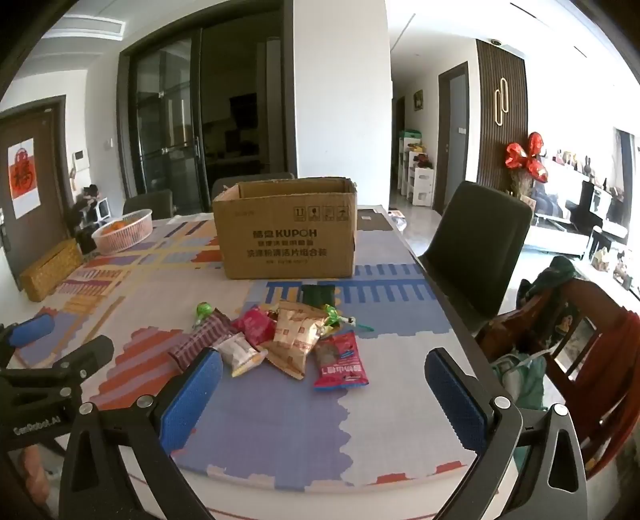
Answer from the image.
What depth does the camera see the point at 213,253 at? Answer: Roughly 53.3 cm
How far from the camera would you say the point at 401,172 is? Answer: Roughly 379.2 cm
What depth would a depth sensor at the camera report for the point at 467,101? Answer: Roughly 185.0 cm
